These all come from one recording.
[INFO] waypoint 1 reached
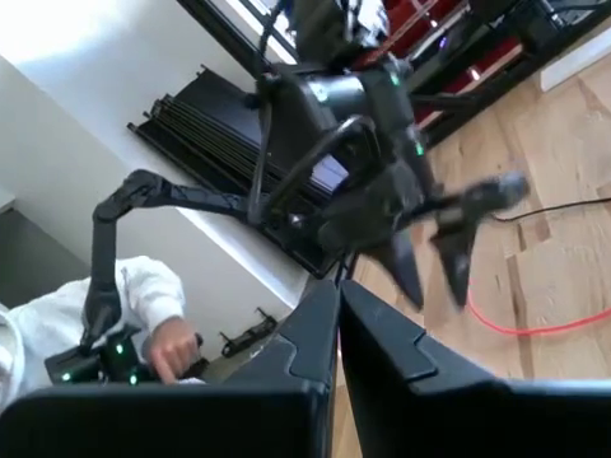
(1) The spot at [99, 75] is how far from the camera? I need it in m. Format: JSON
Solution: {"answer_m": 2.0}
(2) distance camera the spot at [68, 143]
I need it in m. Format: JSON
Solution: {"answer_m": 2.0}
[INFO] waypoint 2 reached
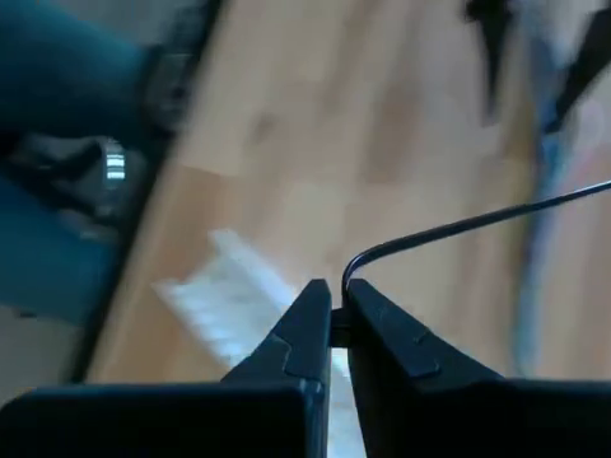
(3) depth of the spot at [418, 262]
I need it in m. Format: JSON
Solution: {"answer_m": 0.3}
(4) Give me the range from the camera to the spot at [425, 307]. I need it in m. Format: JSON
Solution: {"answer_m": 0.3}
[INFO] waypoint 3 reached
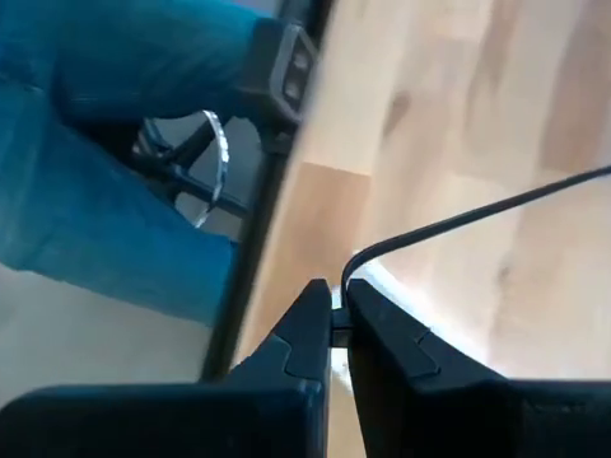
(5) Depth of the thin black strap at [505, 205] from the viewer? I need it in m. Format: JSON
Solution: {"answer_m": 0.2}
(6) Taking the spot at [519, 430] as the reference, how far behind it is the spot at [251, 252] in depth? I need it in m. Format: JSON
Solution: {"answer_m": 0.2}
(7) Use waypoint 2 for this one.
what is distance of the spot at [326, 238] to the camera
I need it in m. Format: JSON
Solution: {"answer_m": 0.3}
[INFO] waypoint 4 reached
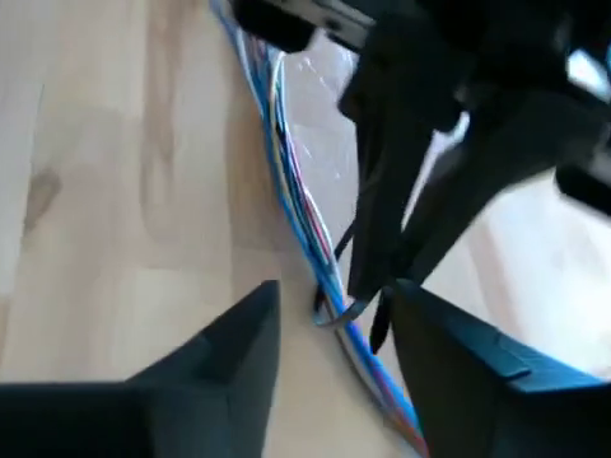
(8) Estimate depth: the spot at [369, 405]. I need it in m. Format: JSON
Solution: {"answer_m": 0.2}
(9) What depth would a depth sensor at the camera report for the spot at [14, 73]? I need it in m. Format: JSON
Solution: {"answer_m": 0.2}
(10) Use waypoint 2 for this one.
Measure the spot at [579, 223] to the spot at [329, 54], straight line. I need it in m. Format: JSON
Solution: {"answer_m": 0.2}
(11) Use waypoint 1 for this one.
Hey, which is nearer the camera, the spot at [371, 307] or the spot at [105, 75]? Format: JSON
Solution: {"answer": "spot at [371, 307]"}
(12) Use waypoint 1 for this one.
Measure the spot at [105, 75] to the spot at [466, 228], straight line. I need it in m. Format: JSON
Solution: {"answer_m": 2.2}
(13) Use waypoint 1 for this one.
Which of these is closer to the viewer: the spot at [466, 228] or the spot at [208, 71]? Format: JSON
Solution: {"answer": "spot at [466, 228]"}
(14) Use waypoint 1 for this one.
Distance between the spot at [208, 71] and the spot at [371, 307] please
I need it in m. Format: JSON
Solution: {"answer_m": 2.5}
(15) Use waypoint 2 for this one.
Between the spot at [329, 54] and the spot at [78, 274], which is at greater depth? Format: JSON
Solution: {"answer": "spot at [78, 274]"}
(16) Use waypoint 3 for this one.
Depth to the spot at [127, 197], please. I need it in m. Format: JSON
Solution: {"answer_m": 0.6}
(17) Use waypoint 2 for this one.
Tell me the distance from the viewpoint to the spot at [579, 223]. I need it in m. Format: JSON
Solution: {"answer_m": 0.3}
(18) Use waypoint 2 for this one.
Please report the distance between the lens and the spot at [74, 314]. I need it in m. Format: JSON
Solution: {"answer_m": 0.6}
